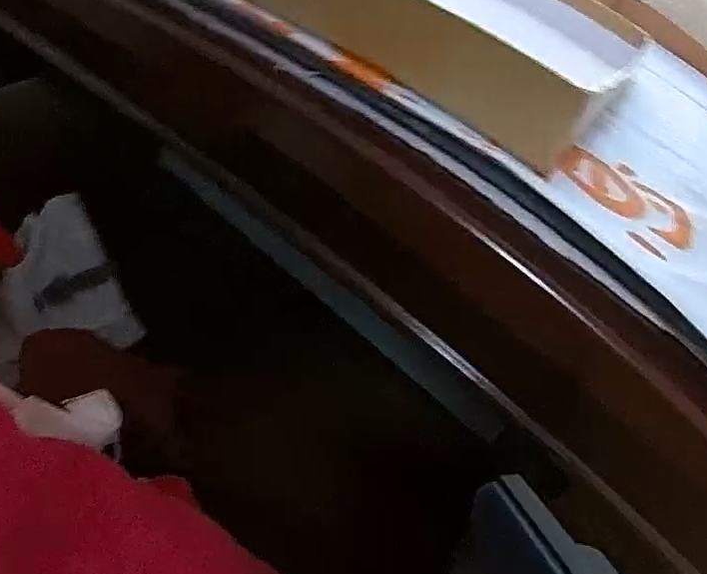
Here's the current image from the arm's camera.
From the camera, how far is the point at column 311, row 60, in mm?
172 millimeters
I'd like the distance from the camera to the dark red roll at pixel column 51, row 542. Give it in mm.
120 millimeters
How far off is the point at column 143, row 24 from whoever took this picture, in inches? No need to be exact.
7 inches
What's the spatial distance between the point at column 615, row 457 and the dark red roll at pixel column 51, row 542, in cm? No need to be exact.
14 centimeters
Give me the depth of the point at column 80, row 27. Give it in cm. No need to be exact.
20 centimeters
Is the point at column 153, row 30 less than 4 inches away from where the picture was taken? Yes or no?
no
